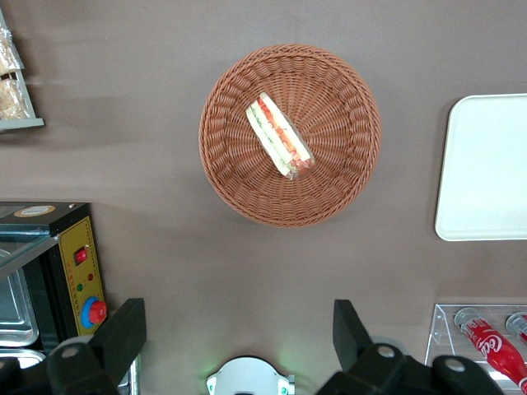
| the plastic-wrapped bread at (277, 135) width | 2.2 inches |
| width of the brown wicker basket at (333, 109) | 11.4 inches |
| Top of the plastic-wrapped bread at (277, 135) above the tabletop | 5.1 inches |
